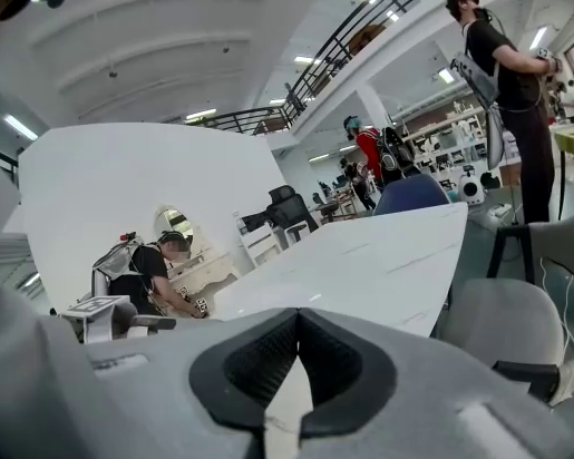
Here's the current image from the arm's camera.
How far into the scene is the spot at column 166, row 175, counting from the camera in m? Digits only. Answer: 1.82
How far into the scene is the table seen at column 377, row 262, counting from the camera in m? Digits only. Answer: 0.35
How far into the scene is the spot at column 241, row 260, counting from the camera in m? Digits only. Answer: 2.05
How far into the scene is the spot at column 421, row 223, counting from the camera in m? Digits only. Answer: 0.39
How far into the scene is the spot at column 265, row 256, counting from the camera in m? Digits only. Answer: 1.73
How far into the scene is the spot at column 315, row 183, counting from the camera in m? Digits only. Answer: 5.25
